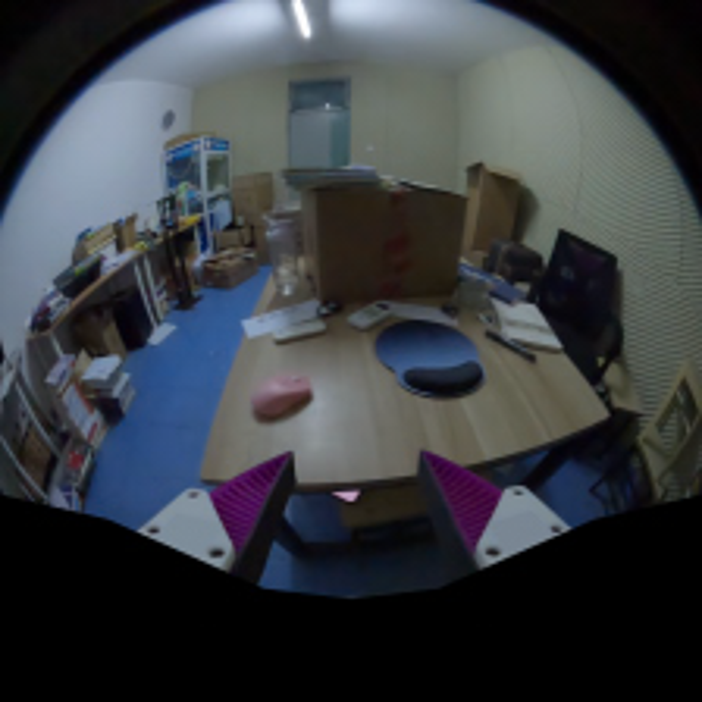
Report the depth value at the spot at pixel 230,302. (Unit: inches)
About 94.7 in.
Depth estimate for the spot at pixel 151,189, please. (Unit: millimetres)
About 2117 mm.
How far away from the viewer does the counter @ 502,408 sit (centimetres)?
About 42.9 cm.
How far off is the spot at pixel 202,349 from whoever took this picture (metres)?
About 1.806 m.
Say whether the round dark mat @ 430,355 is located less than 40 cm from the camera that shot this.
No.
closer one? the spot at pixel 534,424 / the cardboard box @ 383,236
The spot at pixel 534,424.
